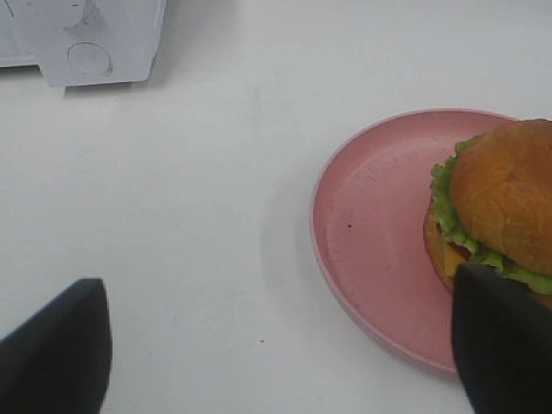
(1) Camera-wise, the burger near [547, 197] or the pink plate near [366, 216], which is closer?
Solution: The burger
(2) What's the depth of the spot at [513, 370] in this frame?
Solution: 9.8cm
(3) The spot at [354, 413] and the spot at [32, 359]: which of them is farther from the lens?
Solution: The spot at [354, 413]
(4) Need depth of the spot at [433, 17] from the camera.
Solution: 57.6cm
(5) Between the spot at [395, 4] and the spot at [111, 279], which is further from where the shot was taken?
Solution: The spot at [395, 4]
(6) Give the depth of the spot at [491, 34] relative to the camera.
Solution: 55.5cm
(7) Please compute the straight-line distance between the burger near [547, 197] and the pink plate near [366, 216].
Solution: 14.0cm
